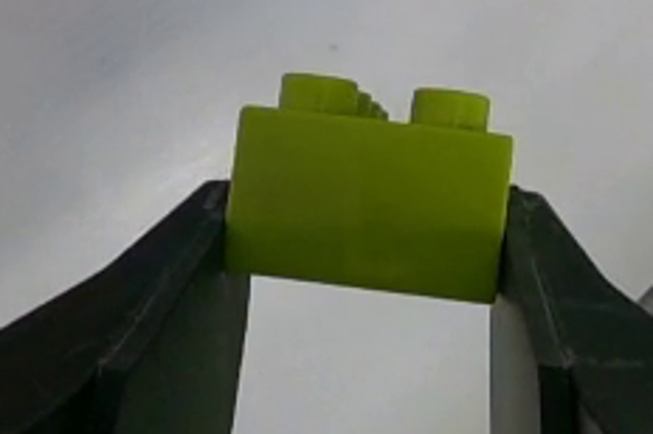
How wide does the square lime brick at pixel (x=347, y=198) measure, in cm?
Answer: That'd be about 2.0 cm.
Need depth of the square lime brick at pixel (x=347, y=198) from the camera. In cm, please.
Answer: About 12.8 cm.
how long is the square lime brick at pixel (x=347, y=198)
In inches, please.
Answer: Around 1.2 in long.
